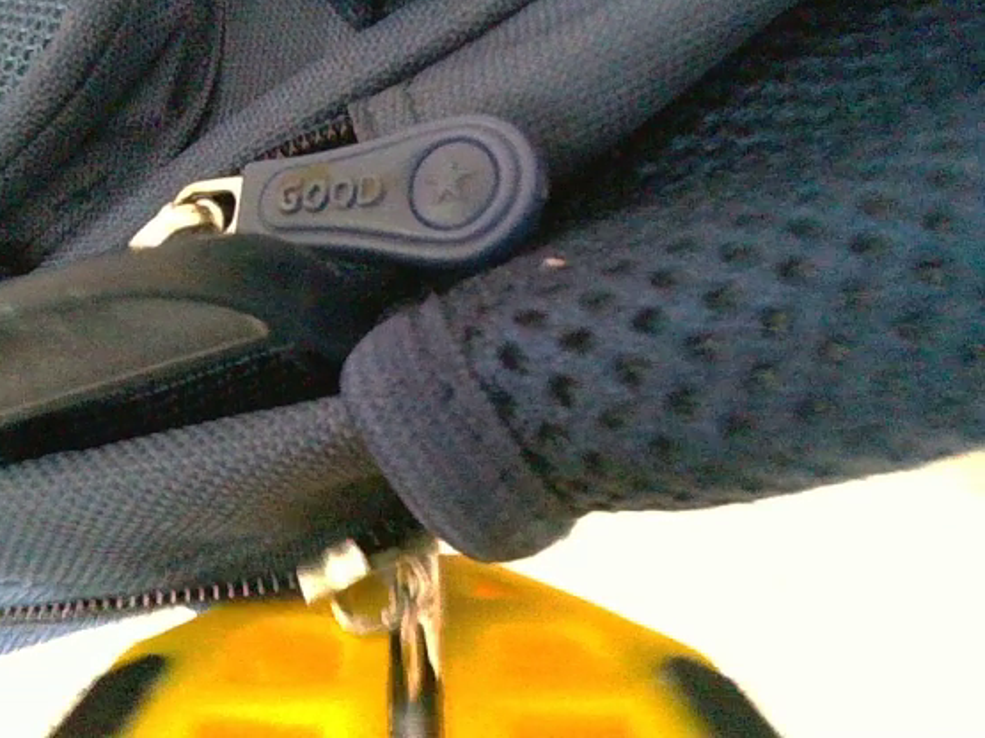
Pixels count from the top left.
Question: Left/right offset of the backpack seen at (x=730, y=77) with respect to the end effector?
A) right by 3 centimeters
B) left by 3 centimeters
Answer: A) right by 3 centimeters

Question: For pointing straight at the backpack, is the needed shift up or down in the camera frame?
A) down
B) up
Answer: B) up

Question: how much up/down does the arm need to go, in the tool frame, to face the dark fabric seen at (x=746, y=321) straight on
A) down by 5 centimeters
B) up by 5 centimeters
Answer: B) up by 5 centimeters

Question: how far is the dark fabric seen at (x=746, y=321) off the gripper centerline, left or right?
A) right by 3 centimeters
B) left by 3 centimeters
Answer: A) right by 3 centimeters

